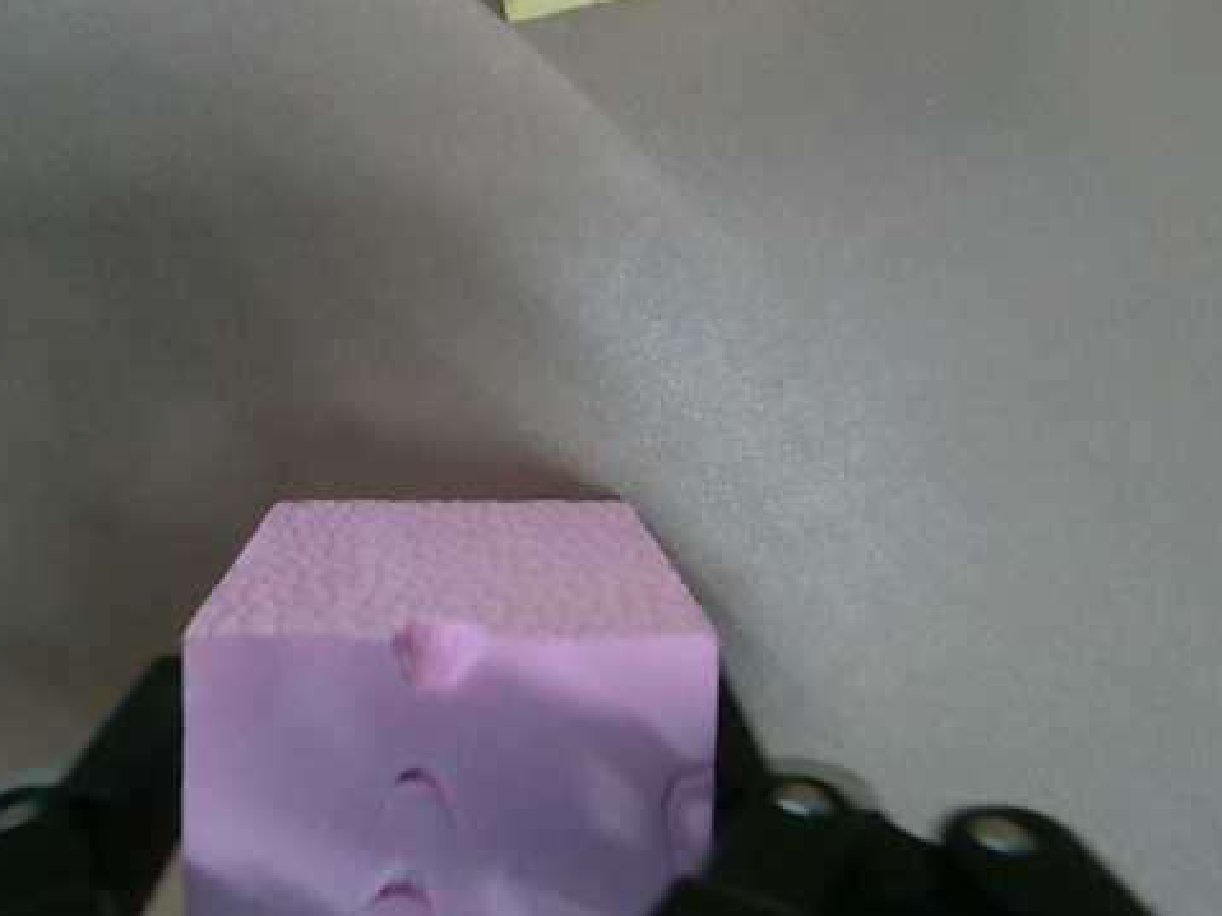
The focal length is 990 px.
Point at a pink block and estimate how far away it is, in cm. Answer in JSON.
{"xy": [455, 700], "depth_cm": 10.9}
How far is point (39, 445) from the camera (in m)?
0.163
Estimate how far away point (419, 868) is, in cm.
11.1
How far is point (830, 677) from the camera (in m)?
0.170
